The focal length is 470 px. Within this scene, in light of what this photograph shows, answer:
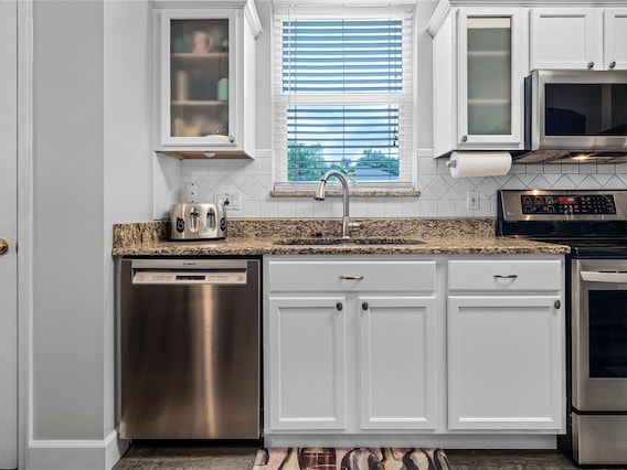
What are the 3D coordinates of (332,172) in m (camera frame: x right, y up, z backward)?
(0.11, 0.34, -2.51)

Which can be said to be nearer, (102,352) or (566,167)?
(102,352)

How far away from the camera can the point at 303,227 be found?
2.69 metres

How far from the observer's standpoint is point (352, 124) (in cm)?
286

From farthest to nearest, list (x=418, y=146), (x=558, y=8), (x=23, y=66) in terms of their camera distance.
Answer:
(x=418, y=146)
(x=558, y=8)
(x=23, y=66)

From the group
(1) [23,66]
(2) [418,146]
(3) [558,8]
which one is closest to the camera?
(1) [23,66]

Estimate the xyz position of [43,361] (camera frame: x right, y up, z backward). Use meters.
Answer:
(-1.10, -0.51, -1.92)

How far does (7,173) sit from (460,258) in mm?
1913

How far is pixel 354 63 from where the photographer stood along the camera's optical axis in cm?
284

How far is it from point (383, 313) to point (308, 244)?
2.28 feet

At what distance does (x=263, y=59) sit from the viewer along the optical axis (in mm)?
2760

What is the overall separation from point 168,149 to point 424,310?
4.93ft

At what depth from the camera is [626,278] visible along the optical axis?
1.89 metres

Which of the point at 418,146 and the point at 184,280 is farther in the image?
the point at 418,146

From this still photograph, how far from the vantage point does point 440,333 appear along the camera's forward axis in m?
2.00

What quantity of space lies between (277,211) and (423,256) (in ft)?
3.40

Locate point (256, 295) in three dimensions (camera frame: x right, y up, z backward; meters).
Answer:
(-0.24, -0.26, -2.00)

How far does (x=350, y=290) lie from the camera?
201cm

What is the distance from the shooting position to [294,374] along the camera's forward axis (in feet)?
6.60

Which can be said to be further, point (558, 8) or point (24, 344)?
point (558, 8)

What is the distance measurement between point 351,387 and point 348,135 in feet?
5.02

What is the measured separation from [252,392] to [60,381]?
777 millimetres

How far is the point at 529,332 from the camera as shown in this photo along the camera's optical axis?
197 centimetres
